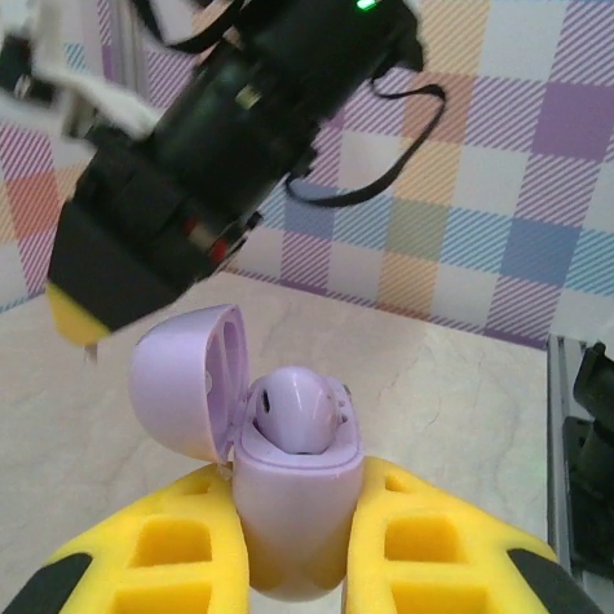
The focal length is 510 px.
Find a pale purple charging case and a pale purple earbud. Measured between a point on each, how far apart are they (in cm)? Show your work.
Pale purple charging case: pixel (295, 500), depth ≈ 6.8 cm
Pale purple earbud: pixel (297, 410), depth ≈ 7.3 cm
Difference in the image plane ≈ 1.1 cm
Depth difference = 7.3 - 6.8 = 0.5 cm
Total distance = sqrt(difference in the image plane^2 + depth difference^2) = sqrt(1.1^2 + 0.5^2) = 1.2 cm
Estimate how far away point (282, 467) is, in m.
0.07
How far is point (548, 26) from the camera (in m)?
0.61
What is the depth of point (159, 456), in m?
0.47
